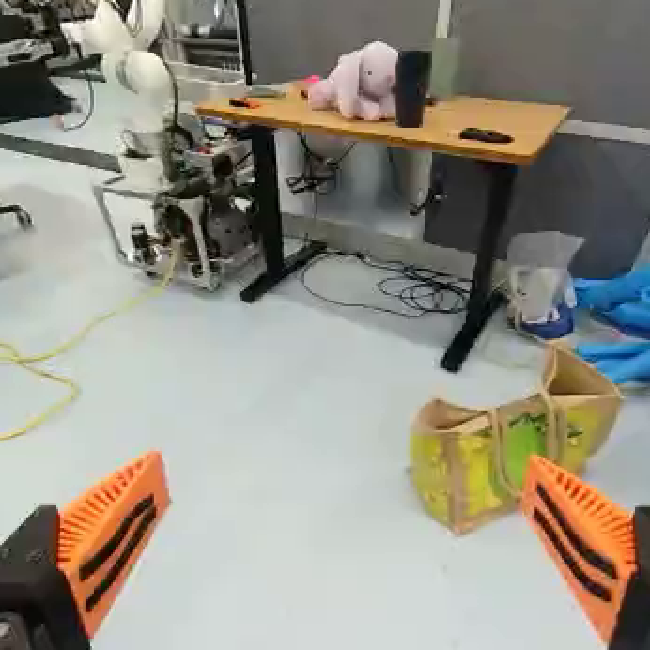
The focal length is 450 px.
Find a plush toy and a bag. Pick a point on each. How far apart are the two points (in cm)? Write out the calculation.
Plush toy: pixel (357, 89), depth ≈ 122.3 cm
Bag: pixel (470, 455), depth ≈ 103.7 cm
Offset across the image ≈ 100.6 cm
Depth offset = 122.3 − 103.7 = 18.6 cm
Distance = √(offset across the image² + depth offset²) = √(100.6² + 18.6²) = 102.3 cm
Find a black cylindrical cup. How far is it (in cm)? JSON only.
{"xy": [412, 72], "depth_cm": 111.7}
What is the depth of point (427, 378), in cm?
152.5
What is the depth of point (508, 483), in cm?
108.0
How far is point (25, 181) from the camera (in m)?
3.006
